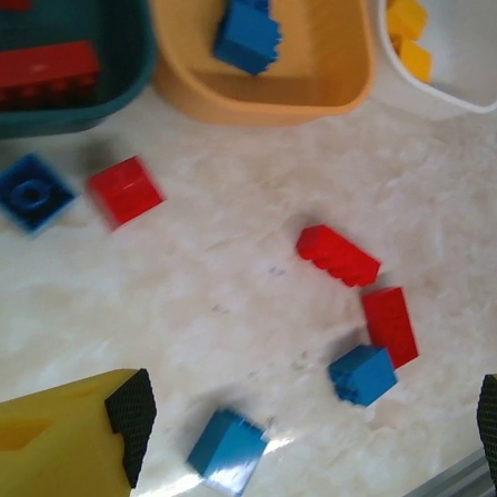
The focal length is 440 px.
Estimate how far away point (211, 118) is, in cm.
30.2
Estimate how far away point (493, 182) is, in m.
0.50
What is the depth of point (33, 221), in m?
0.23
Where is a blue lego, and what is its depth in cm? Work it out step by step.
Pixel: (27, 190)
Opposite edges: (5, 169), (54, 217)
Size in pixels = √((54 - 5)² + (217 - 169)²) = 69 px
Actual size ≈ 3.3 cm
Depth = focal length · actual size / size in pixels = 440 · 3.3 / 69 = 21.0 cm
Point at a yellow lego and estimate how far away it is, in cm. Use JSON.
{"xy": [407, 16], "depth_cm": 40.8}
